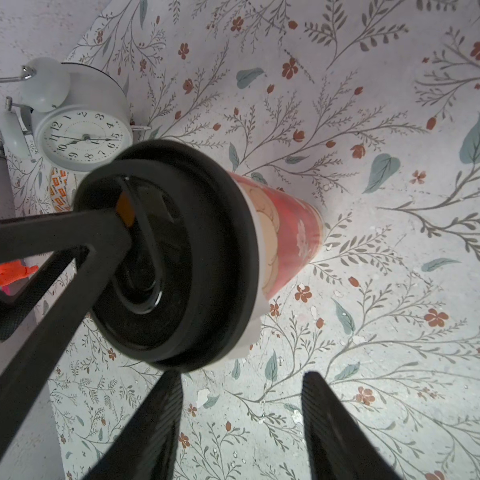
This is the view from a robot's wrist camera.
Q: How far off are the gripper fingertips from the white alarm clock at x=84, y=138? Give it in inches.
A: 13.1
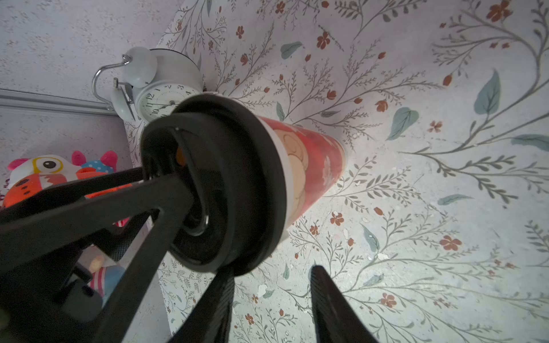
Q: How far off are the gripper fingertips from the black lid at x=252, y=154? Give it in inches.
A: 2.3
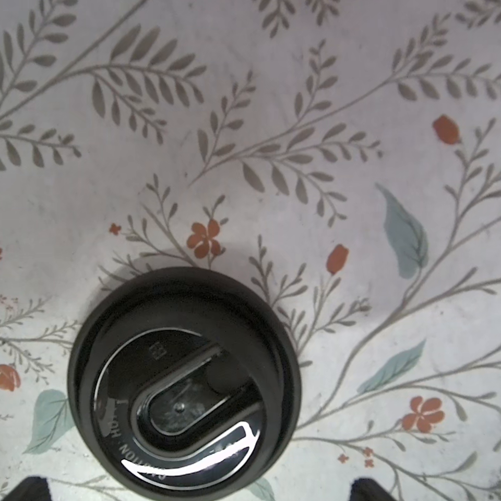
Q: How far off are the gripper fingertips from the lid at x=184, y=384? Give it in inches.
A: 1.5
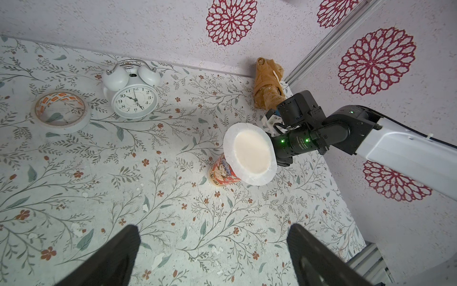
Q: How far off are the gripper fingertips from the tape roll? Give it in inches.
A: 17.4
